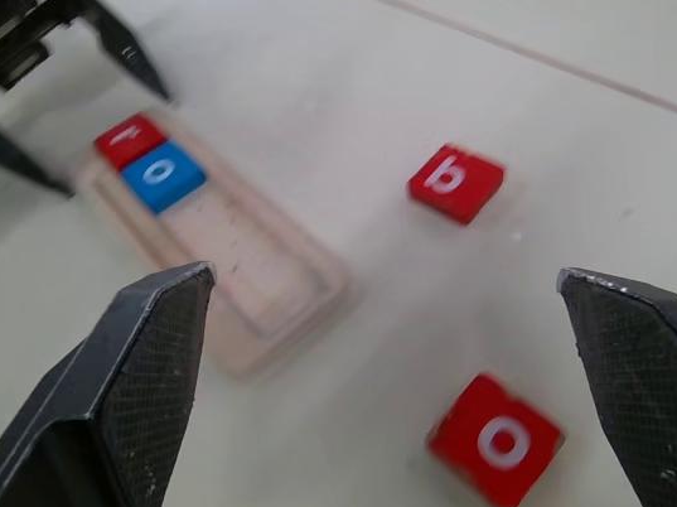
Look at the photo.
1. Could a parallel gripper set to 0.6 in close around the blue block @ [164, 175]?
no
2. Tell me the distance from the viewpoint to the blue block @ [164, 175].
23.1 cm
